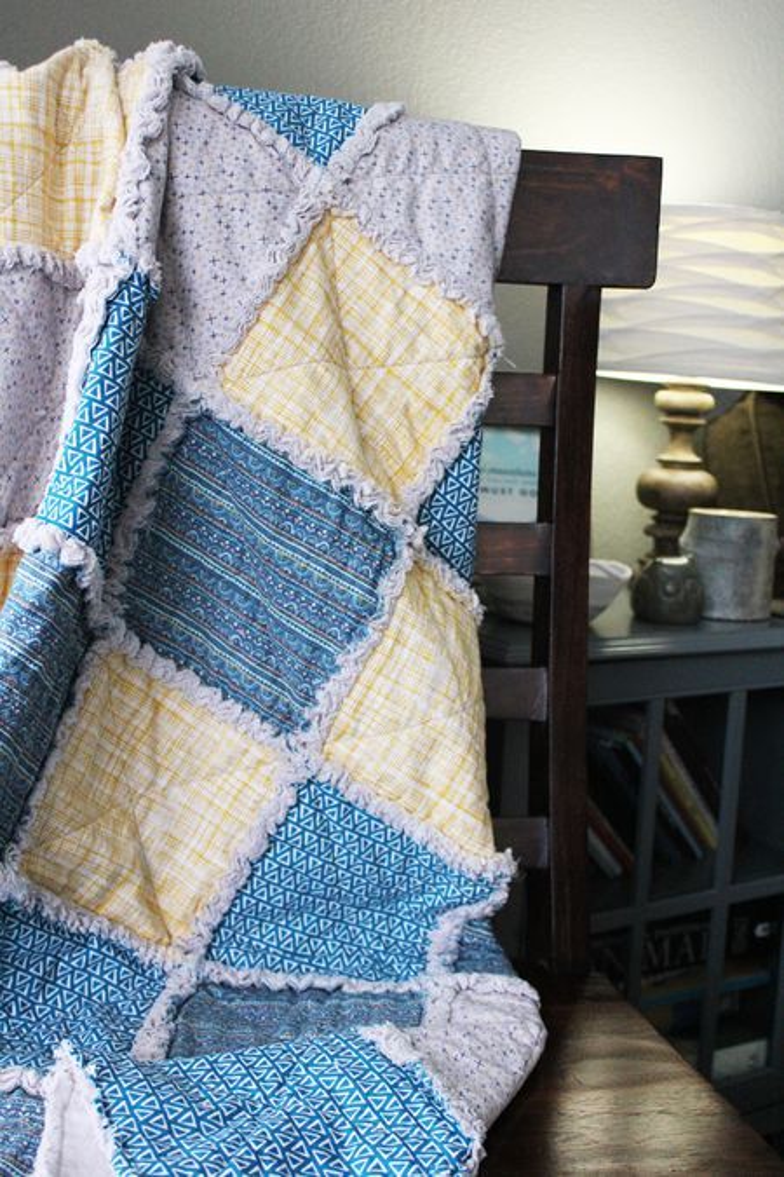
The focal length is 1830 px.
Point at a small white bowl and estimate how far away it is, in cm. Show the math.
Position in the image: (521, 590)
Endpoints: (481, 598), (629, 579)
Size in pixels = √((629 − 481)² + (598 − 579)²) = 149 px
Physical size ≈ 14.6 cm
Depth = focal length × physical size ÷ size in pixels = 1830 × 14.6 ÷ 149 = 179.3 cm
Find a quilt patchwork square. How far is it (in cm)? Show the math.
Position in the image: (255, 574)
Endpoints: (196, 421), (307, 717)
Size in pixels = √((307 − 196)² + (717 − 421)²) = 316 px
Physical size ≈ 20.9 cm
Depth = focal length × physical size ÷ size in pixels = 1830 × 20.9 ÷ 316 = 121.0 cm
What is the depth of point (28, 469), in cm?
119.7
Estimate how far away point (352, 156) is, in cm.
123.2
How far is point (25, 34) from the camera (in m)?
1.67
